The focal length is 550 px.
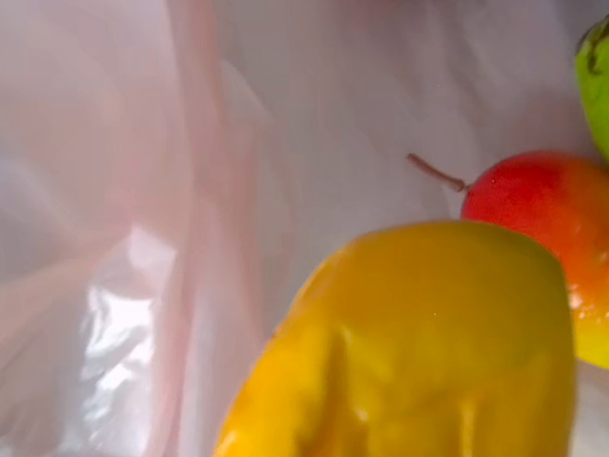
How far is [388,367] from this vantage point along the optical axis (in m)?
0.062

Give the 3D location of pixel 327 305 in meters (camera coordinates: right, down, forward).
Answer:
(0.003, 0.009, 0.068)

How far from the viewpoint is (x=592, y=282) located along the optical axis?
5.37 inches

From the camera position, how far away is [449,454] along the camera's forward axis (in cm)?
5.9

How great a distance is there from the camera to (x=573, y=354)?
65 mm

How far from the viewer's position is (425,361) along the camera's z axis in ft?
0.202

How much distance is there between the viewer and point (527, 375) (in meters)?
0.061

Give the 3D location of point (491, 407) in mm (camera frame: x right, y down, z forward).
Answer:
(21, 19, 60)

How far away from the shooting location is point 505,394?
0.060 metres

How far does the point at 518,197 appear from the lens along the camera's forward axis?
15.1 cm

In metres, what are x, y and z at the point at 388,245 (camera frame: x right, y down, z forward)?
(0.011, 0.002, 0.071)

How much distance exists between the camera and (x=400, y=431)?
0.060 metres
